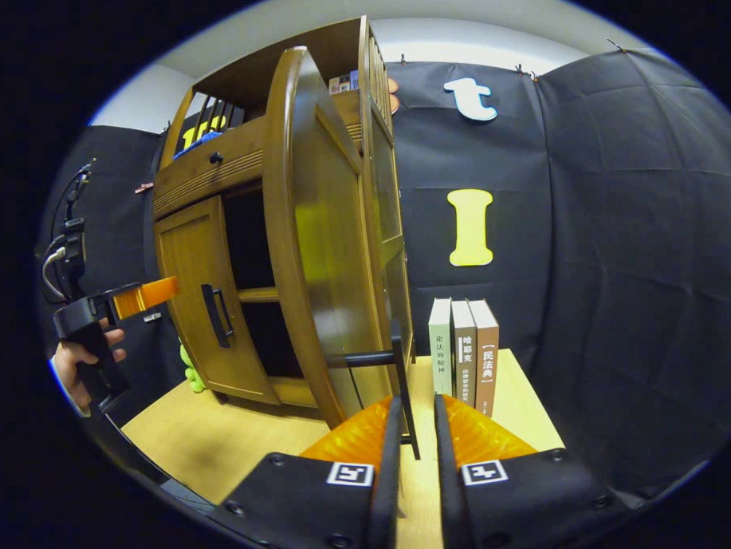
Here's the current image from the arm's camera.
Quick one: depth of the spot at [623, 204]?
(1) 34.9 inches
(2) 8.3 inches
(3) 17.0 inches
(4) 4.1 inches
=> (3)
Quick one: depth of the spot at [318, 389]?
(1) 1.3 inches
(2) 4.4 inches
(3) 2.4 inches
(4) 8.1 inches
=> (2)
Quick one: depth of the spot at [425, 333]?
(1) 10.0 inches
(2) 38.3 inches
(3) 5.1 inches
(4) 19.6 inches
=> (2)
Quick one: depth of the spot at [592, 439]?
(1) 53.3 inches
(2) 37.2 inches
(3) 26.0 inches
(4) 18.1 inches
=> (4)
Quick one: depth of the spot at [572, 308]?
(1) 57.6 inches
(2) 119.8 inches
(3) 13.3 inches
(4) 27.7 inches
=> (4)
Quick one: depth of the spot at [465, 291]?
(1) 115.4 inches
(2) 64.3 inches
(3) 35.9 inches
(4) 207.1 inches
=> (3)
